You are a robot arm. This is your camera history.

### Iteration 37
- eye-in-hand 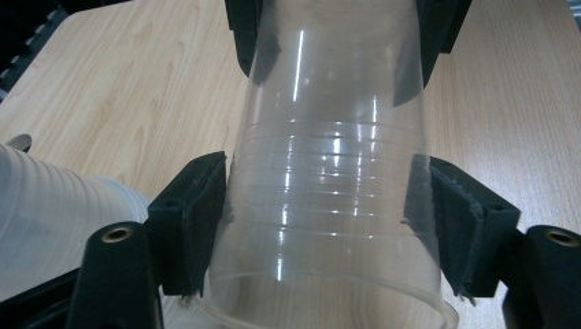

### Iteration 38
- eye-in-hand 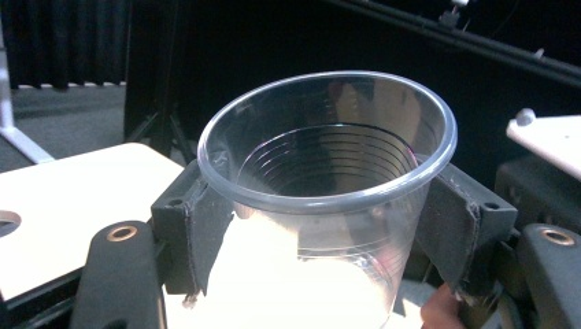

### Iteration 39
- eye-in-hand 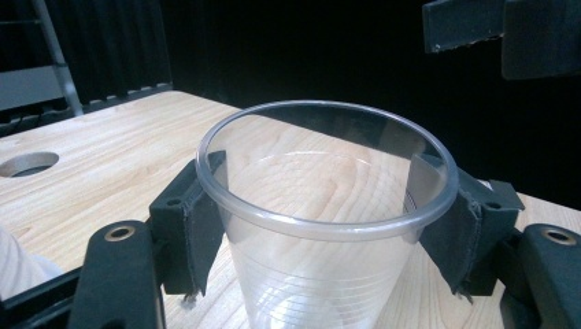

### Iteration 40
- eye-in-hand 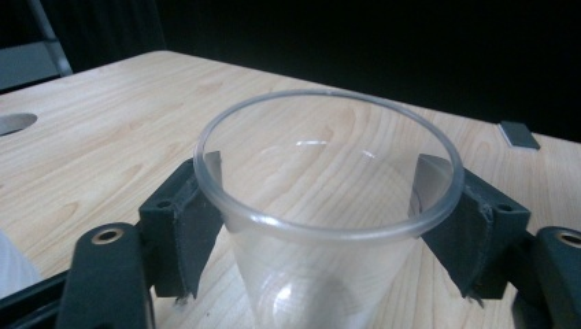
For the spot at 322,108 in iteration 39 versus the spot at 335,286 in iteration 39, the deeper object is the spot at 322,108 in iteration 39.
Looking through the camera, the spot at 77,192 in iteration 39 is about ten inches away.
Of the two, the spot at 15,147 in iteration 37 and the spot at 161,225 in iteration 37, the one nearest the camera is the spot at 161,225 in iteration 37.
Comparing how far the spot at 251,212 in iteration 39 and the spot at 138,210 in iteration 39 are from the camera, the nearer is the spot at 251,212 in iteration 39.
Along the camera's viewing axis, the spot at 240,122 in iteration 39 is four inches out.
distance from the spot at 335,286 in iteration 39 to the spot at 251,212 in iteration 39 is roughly one inch
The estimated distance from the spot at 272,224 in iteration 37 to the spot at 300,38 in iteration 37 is two inches.
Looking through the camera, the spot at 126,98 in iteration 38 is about fifty-three inches away.
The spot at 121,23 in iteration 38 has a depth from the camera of eighty-one inches.
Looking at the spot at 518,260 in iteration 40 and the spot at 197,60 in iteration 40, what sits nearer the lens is the spot at 518,260 in iteration 40.
